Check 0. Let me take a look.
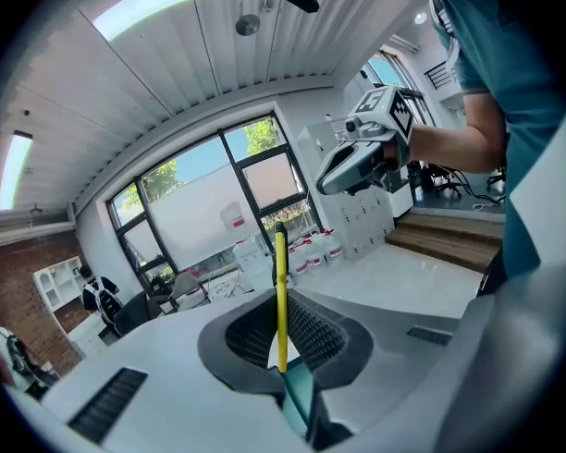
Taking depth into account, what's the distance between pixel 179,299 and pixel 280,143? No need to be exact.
3.7 meters
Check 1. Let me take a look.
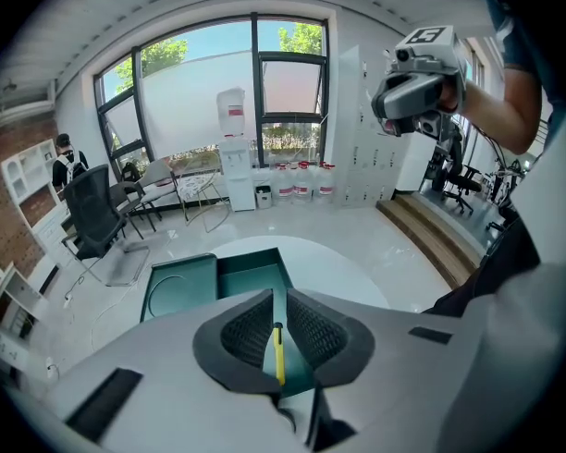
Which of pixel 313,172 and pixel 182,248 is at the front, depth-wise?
pixel 182,248
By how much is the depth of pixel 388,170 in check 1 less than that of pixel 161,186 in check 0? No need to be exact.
0.4 meters
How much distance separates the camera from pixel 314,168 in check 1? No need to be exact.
2.1 meters
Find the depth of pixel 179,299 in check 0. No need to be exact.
2.1 meters
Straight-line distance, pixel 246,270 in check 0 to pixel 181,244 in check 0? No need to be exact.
1.7 meters
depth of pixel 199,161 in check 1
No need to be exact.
2.2 meters
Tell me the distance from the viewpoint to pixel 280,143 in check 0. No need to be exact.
2.6 meters
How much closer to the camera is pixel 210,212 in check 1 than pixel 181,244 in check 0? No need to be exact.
0.5 meters
